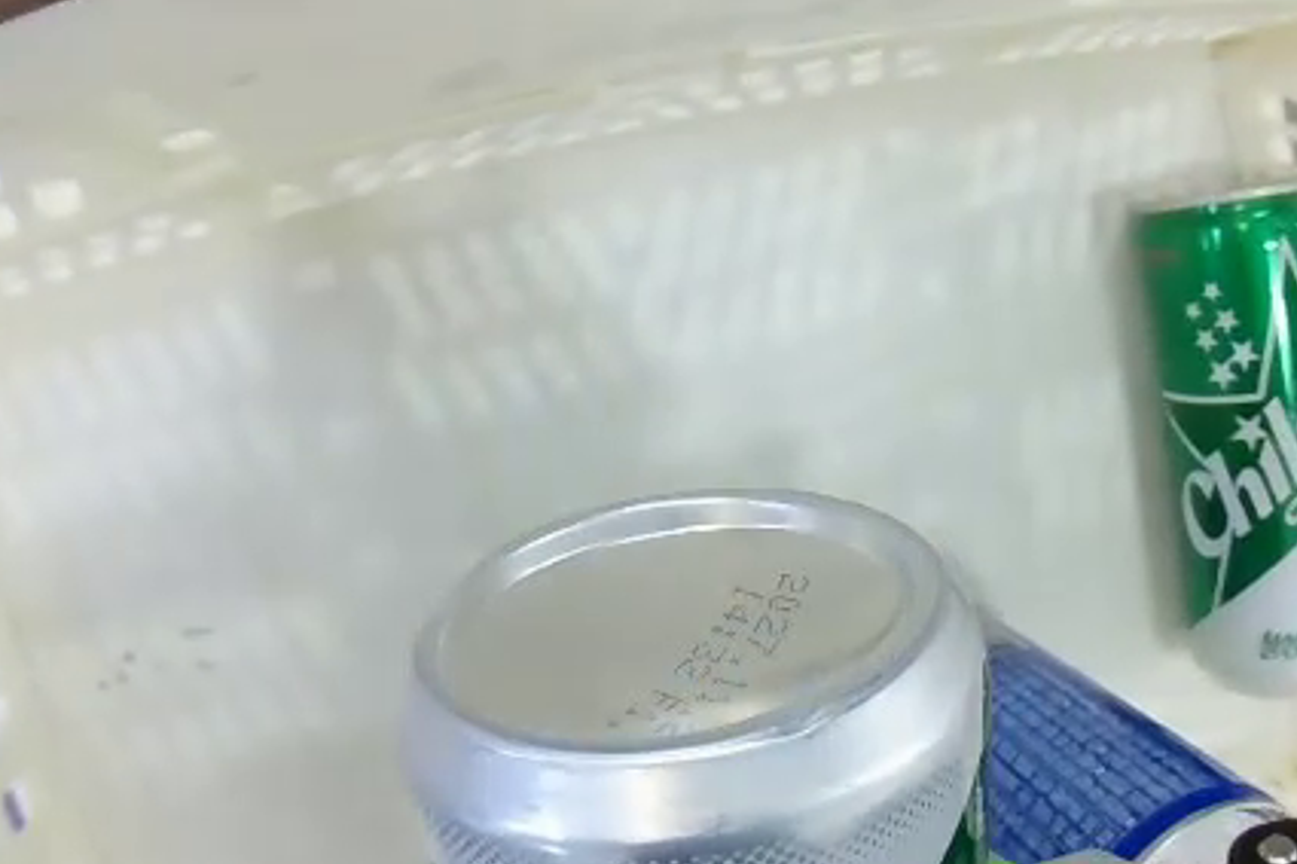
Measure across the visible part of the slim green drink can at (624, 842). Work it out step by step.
True span: about 4.7 cm
Endpoints: (434, 852), (974, 824)
Span in the image = sqrt((974 - 434)^2 + (852 - 824)^2) = 541 px
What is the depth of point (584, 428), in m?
0.267
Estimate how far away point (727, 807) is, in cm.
8.0
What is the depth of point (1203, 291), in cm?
24.7
